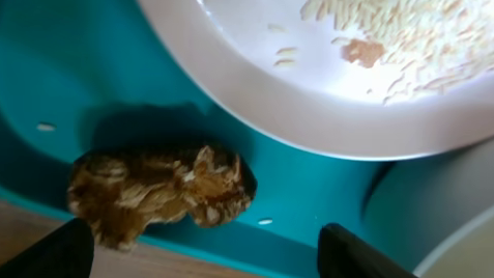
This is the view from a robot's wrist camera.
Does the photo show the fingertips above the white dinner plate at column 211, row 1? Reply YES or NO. NO
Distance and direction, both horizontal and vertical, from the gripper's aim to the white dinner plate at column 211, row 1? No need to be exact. Right 0 cm, then up 6 cm
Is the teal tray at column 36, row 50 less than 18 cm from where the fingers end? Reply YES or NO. YES
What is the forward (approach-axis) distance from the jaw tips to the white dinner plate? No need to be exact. About 4 cm
